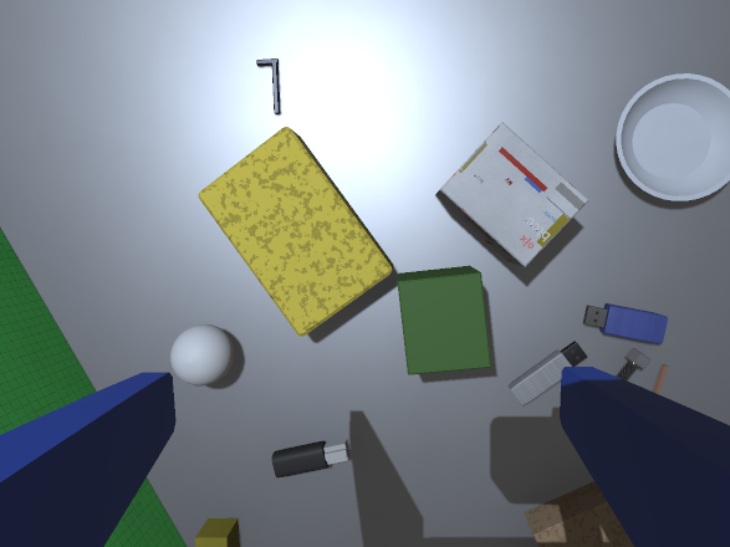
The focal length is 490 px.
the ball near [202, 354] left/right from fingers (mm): left 104
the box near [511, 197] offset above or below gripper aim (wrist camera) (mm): up 48
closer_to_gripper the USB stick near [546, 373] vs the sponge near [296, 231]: sponge
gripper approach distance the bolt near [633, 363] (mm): 173
